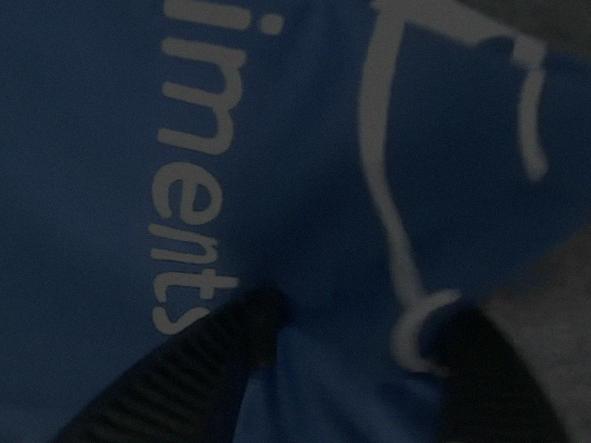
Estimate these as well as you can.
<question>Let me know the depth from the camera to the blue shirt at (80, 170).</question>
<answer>About 12.2 cm.</answer>
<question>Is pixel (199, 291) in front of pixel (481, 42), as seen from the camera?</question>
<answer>no</answer>
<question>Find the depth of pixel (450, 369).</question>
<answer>Looks like 9.8 cm.</answer>
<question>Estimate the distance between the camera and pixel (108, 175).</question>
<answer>About 12.2 cm from the camera.</answer>
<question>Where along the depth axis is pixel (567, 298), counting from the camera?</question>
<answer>Pixel (567, 298) sits about 11.7 cm away.</answer>
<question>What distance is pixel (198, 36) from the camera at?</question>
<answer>Roughly 10.7 cm.</answer>
